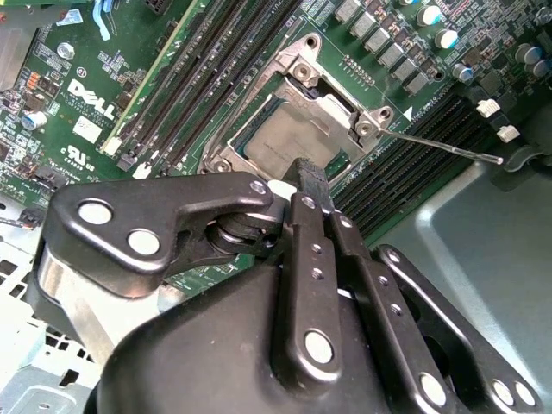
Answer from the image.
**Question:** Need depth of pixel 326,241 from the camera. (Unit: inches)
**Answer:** About 4.0 in.

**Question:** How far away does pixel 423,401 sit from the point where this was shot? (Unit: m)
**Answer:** About 0.063 m.

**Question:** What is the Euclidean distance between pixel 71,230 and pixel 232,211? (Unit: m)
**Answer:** About 0.047 m.

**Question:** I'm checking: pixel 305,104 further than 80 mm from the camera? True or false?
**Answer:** True.

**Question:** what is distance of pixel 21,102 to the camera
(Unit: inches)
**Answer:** About 7.3 in.

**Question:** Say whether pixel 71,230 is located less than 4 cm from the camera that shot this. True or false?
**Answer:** False.

